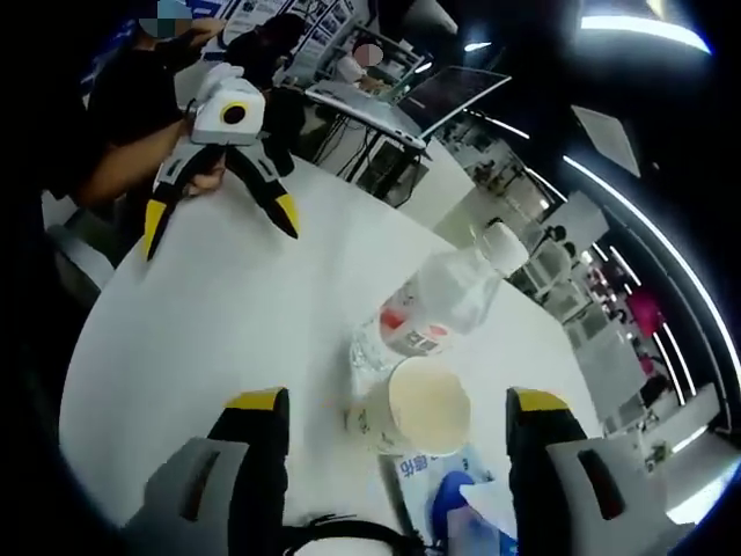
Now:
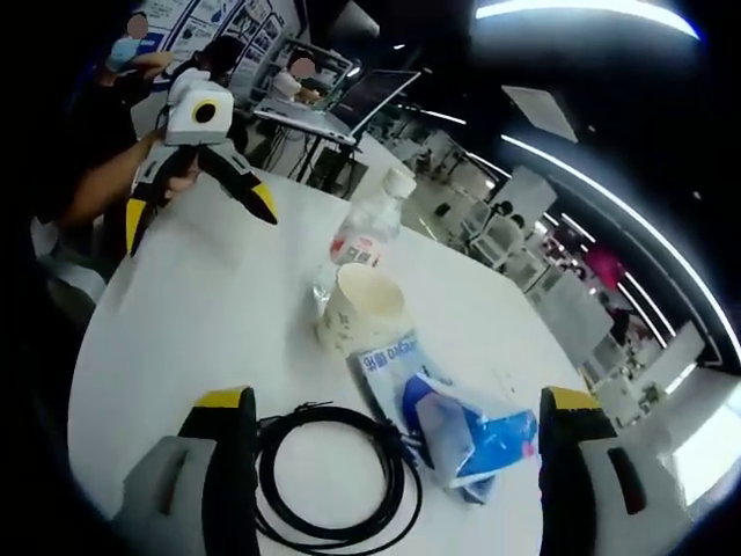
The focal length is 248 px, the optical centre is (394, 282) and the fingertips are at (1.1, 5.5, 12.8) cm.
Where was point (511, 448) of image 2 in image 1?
out of view
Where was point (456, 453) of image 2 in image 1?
out of view
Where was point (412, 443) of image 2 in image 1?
[434, 553]
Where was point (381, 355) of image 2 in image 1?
[422, 457]
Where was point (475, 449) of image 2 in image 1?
out of view
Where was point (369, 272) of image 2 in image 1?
[431, 378]
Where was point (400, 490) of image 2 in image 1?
out of view
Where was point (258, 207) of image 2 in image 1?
[282, 220]
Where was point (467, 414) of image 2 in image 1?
[502, 539]
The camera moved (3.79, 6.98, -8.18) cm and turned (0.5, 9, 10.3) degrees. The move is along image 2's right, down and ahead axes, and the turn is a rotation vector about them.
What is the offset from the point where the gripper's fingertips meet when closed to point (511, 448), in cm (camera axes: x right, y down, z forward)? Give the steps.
In image 1: out of view, so can't triangulate
Estimated depth ≈ 18.6 cm
Right of the camera ≈ 11.8 cm
Down from the camera ≈ 16.8 cm
Offset = (right, down, depth) − fingertips = (11.8, 16.8, 18.6) − (1.1, 5.5, 12.8) = (10.7, 11.3, 5.8) cm
Between the fingers? no
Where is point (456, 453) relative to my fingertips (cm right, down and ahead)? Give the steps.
In image 1: out of view, so can't triangulate
Estimated depth ≈ 16.8 cm
Right of the camera ≈ 5.3 cm
Down from the camera ≈ 14.5 cm
Offset = (right, down, depth) − fingertips = (5.3, 14.5, 16.8) − (1.1, 5.5, 12.8) = (4.2, 9.0, 4.0) cm
Between the fingers? no
